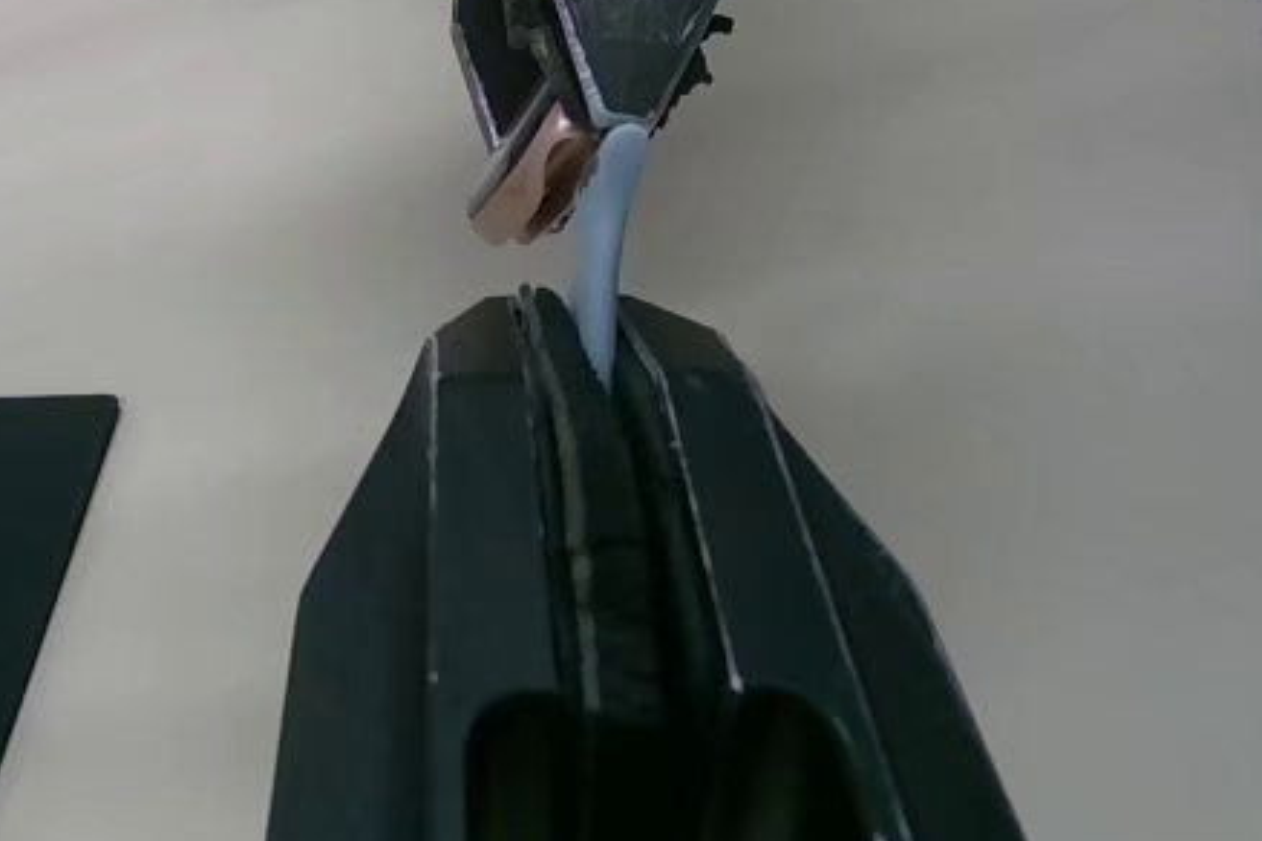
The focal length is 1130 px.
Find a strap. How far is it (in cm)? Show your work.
Pixel: (606, 217)
Edge pixels: (587, 352), (621, 124)
Apparent size = sqrt((621 - 587)^2 + (352 - 124)^2) = 231 px
Physical size: about 1.7 cm
Depth = focal length * physical size / apparent size = 1130 * 1.7 / 231 = 8.3 cm
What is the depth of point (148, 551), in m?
0.198
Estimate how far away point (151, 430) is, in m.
0.211
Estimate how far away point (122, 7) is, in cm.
28.6
